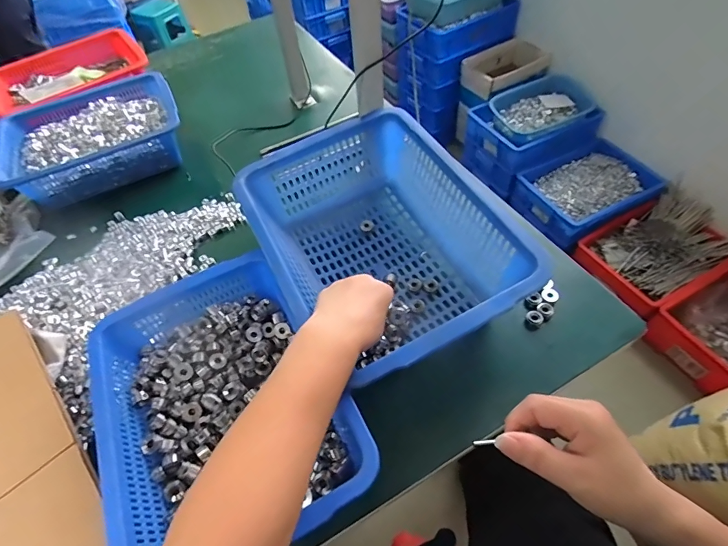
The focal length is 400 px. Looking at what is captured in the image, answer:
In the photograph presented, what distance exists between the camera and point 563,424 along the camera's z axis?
294mm

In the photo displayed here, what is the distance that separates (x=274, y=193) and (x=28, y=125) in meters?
0.563

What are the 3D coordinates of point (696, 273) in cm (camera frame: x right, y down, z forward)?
(98.1, 0.2, 118.5)

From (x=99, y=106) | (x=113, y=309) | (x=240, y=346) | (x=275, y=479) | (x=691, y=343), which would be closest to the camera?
(x=275, y=479)

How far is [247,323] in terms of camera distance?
1.612ft

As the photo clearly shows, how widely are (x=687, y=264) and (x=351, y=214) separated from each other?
1.146 m

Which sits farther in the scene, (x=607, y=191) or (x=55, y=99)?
(x=607, y=191)

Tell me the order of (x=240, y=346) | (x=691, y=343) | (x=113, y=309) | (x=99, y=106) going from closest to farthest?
(x=240, y=346) < (x=113, y=309) < (x=99, y=106) < (x=691, y=343)

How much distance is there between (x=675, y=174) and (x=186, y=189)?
1561 millimetres

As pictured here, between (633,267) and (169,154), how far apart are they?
1.319m

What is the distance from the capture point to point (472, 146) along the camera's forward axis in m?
1.687

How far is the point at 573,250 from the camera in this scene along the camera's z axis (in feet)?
4.600

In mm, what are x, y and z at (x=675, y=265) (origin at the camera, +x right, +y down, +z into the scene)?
(939, -21, 1210)

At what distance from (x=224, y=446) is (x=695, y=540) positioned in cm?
33.7

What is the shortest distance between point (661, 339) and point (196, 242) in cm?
125.8

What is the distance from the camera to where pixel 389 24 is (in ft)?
6.535

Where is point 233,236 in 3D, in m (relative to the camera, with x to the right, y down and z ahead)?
(-0.219, -0.061, 0.669)

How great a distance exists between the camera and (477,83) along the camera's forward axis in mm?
1720

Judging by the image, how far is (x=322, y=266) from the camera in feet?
1.941

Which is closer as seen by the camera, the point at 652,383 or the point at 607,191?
the point at 652,383

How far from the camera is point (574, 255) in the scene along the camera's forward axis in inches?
55.46

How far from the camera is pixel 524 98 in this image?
5.479ft

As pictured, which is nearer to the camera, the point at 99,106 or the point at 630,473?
the point at 630,473
